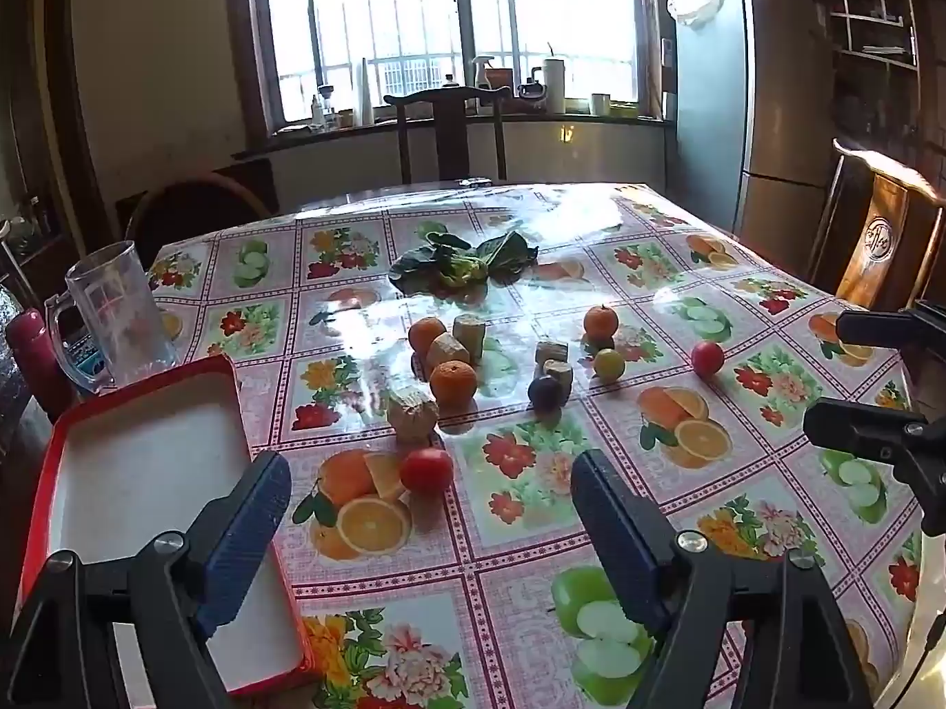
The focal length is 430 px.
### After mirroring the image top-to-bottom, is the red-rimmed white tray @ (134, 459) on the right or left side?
left

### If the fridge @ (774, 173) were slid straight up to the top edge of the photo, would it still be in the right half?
yes

